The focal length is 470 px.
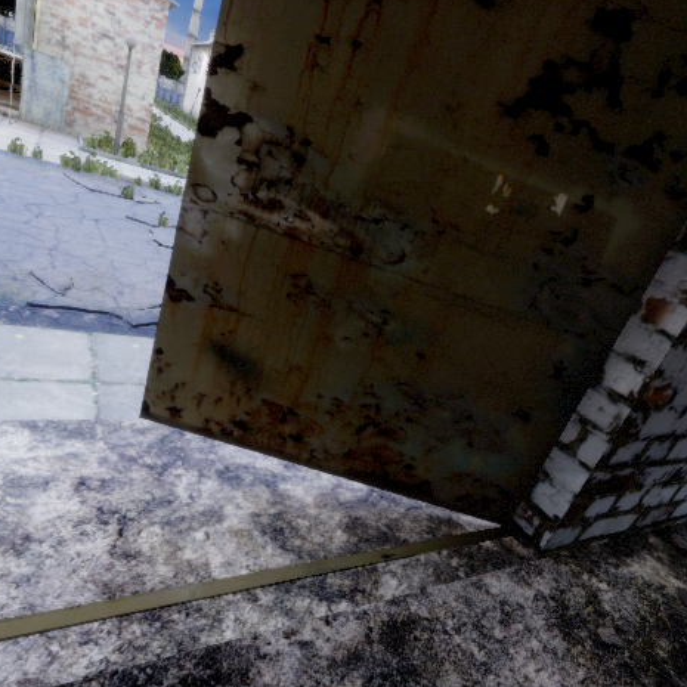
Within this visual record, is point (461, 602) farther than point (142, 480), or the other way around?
point (142, 480)

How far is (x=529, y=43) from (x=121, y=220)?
8450 millimetres

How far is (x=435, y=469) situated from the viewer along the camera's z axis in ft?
11.0

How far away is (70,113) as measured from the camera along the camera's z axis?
1621 cm

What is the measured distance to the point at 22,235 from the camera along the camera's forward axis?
22.3 feet

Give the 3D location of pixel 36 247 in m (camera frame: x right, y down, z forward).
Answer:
(-4.17, -1.30, 6.58)

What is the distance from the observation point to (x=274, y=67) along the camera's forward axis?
252 centimetres

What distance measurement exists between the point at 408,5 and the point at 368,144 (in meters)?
0.67

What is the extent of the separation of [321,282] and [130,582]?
1860 mm

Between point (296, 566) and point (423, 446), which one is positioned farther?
point (423, 446)

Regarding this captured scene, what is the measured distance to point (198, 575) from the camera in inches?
94.5

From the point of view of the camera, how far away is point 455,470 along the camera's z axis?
336cm

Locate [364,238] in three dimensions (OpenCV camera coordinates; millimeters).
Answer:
(126, -621, 2809)

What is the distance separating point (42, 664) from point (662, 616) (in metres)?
3.70

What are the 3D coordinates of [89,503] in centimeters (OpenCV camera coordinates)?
(-147, 93, 278)

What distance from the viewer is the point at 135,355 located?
487 centimetres

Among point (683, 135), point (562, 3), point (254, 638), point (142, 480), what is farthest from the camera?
point (142, 480)

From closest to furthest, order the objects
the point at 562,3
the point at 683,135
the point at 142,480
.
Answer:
the point at 562,3, the point at 683,135, the point at 142,480

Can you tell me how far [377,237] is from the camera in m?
2.80

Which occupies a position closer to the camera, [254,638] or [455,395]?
[254,638]

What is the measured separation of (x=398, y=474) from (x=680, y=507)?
2.90 metres

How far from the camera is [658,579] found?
3.55 m

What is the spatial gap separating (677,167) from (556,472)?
2.01 metres
